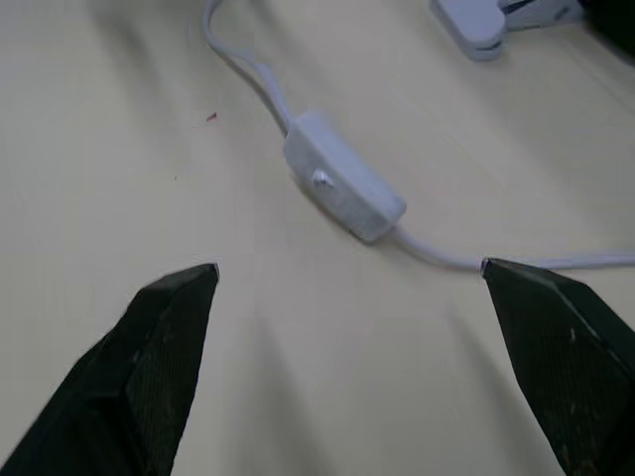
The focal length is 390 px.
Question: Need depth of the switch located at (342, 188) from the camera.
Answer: 16.3 cm.

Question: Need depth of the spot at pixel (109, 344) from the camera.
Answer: 6.3 cm.

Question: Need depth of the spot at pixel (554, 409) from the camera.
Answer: 7.2 cm.

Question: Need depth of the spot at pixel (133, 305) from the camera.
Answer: 7.2 cm.

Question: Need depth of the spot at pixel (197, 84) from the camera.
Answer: 21.8 cm.

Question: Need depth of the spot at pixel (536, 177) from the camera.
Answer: 20.1 cm.

